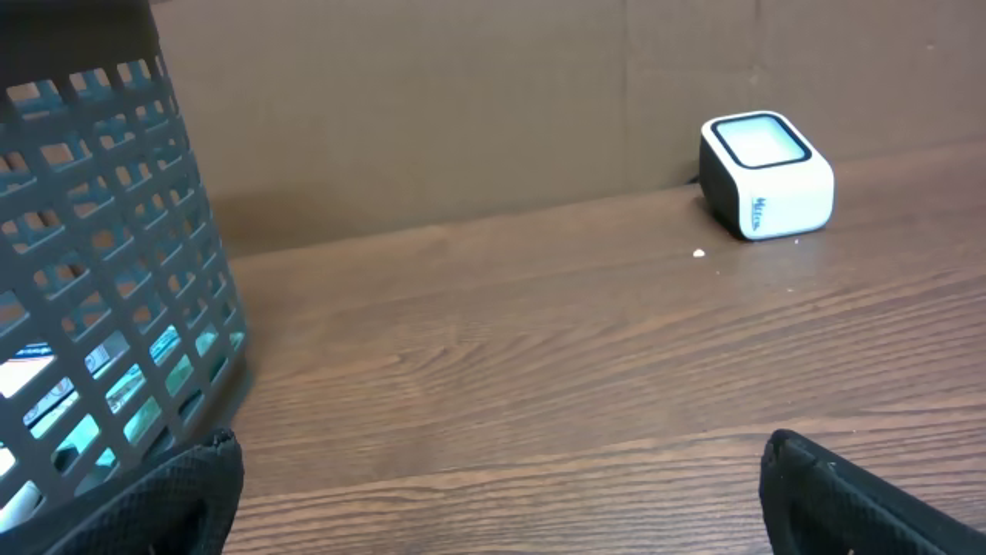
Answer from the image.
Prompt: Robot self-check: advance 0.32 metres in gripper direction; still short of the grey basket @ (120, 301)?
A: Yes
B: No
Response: B

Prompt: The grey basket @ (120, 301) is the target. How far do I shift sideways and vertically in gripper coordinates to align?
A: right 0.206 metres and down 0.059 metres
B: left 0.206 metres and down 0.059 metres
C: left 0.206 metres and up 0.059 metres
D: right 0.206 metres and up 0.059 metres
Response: B

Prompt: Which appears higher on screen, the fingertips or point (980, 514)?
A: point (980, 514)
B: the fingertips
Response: B

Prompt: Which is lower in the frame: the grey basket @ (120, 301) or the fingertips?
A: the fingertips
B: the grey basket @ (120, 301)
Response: A

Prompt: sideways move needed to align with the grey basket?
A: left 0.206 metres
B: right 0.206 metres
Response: A

